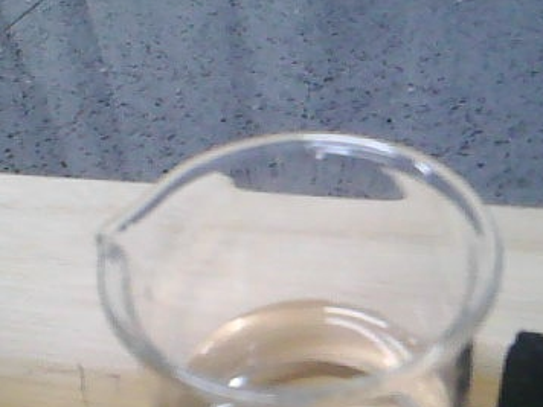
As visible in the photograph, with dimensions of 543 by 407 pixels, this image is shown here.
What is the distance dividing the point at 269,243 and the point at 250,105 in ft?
0.368

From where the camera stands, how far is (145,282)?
0.333 feet

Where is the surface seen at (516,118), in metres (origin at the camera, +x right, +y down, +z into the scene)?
(0.082, -0.029, 0.255)

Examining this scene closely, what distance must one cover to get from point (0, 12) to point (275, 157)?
0.296 m

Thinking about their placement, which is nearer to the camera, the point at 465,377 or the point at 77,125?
the point at 465,377

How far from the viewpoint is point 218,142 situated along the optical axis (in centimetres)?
26.0

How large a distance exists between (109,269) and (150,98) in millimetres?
199

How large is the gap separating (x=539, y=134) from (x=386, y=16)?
0.112 metres

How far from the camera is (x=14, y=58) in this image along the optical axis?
33.0 cm

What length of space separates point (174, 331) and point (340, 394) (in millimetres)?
57

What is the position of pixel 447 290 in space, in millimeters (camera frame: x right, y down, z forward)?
(39, 19, 167)

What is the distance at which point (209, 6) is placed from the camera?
1.180ft

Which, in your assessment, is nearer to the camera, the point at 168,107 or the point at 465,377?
the point at 465,377

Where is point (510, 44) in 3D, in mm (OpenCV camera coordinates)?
(94, -63, 300)

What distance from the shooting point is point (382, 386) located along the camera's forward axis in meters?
0.102

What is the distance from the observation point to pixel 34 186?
0.701 feet

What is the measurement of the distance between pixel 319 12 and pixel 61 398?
0.783 feet

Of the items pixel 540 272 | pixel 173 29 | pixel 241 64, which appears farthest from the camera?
pixel 173 29

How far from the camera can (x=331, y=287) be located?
171mm

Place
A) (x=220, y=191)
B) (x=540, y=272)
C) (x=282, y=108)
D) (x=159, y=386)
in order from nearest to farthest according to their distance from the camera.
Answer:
(x=220, y=191) < (x=159, y=386) < (x=540, y=272) < (x=282, y=108)

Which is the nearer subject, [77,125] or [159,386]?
[159,386]

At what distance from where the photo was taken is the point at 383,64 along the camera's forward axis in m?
0.296

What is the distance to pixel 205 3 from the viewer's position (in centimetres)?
36.3
